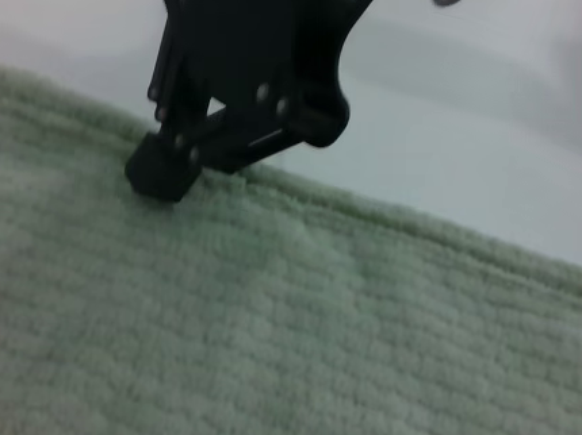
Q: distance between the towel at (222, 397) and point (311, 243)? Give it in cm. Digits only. 7.4
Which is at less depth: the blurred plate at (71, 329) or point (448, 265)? Not in the image.
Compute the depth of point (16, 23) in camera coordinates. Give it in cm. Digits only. 36.2
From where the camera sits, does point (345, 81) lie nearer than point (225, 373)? Nope.
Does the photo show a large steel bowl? Nope.
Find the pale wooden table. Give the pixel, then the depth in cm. Pale wooden table not found.
